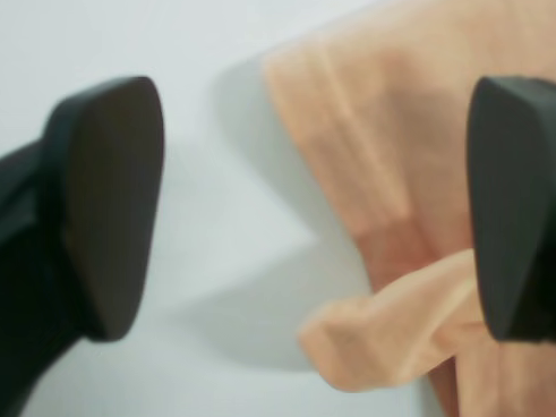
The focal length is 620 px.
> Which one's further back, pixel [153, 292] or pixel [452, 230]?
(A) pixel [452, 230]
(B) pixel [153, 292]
(B) pixel [153, 292]
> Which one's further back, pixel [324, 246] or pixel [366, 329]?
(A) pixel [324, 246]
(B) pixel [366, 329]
(A) pixel [324, 246]
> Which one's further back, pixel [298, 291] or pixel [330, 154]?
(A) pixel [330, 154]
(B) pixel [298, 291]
(B) pixel [298, 291]
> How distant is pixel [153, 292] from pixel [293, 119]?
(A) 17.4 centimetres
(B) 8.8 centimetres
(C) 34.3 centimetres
(B) 8.8 centimetres
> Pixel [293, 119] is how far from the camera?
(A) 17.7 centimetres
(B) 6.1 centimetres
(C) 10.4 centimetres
(A) 17.7 centimetres
